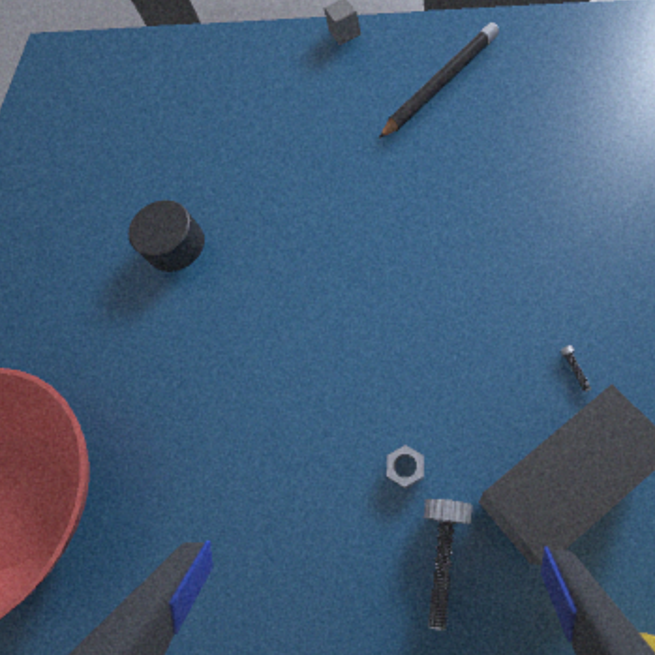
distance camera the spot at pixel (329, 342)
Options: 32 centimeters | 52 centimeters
32 centimeters
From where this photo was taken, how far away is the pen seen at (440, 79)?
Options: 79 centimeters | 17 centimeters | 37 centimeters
37 centimeters
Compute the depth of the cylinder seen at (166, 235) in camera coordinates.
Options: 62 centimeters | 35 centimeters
35 centimeters
